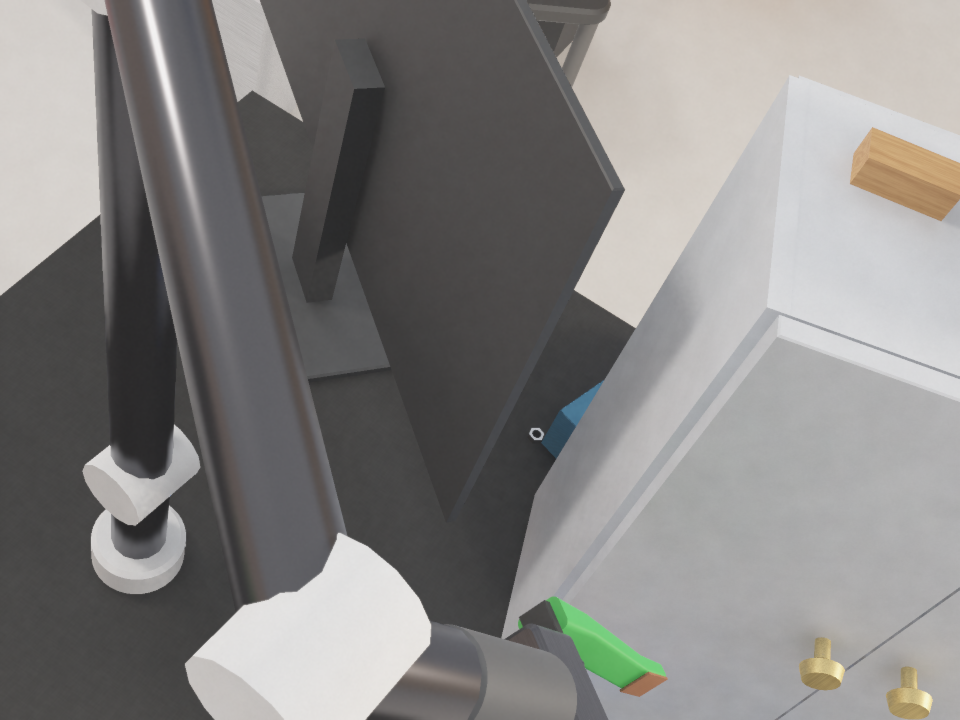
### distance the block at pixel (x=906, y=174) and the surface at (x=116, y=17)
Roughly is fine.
39 cm.

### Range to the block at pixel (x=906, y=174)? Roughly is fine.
60 cm.

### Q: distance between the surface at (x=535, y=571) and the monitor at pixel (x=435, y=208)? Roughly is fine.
29 cm.

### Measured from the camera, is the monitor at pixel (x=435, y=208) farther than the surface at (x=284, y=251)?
No.

